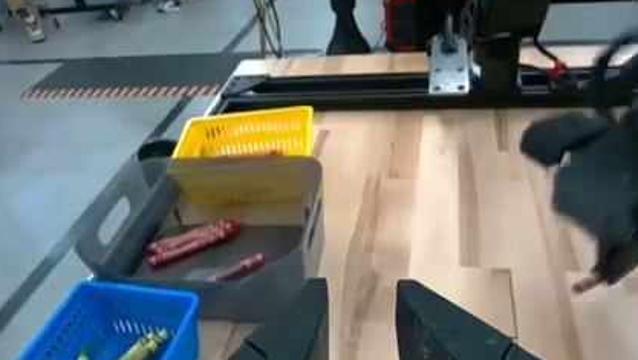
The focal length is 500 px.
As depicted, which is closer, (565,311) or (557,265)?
(565,311)

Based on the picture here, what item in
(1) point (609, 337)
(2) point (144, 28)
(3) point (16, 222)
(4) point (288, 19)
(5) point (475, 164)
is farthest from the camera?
(2) point (144, 28)

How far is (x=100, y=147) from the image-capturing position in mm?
2453

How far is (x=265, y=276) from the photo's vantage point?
0.37 metres

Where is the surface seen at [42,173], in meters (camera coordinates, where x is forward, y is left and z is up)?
(2.327, 1.306, 0.028)

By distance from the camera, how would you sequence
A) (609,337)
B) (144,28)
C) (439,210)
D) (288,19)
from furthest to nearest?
(144,28) > (288,19) > (439,210) > (609,337)

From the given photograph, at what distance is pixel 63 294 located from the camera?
1.66 metres

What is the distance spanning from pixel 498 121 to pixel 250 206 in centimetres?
32.3

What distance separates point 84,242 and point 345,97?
39.1 centimetres

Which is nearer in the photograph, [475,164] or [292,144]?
[475,164]

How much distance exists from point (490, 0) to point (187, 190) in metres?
0.39

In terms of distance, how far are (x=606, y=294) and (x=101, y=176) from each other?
2216 millimetres

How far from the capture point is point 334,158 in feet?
1.96

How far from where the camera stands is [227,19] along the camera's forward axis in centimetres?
372.5

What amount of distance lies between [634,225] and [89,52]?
3.85 m

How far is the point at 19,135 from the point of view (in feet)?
8.80

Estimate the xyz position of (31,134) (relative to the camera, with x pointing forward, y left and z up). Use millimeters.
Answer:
(2679, 1554, 246)

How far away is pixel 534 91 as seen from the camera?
2.052 feet

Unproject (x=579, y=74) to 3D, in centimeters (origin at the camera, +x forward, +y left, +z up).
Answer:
(64.6, -33.5, 13.5)

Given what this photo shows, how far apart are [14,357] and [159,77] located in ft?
6.44

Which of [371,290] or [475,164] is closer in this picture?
[371,290]

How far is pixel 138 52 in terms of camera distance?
11.224ft

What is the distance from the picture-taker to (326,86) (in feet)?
2.38
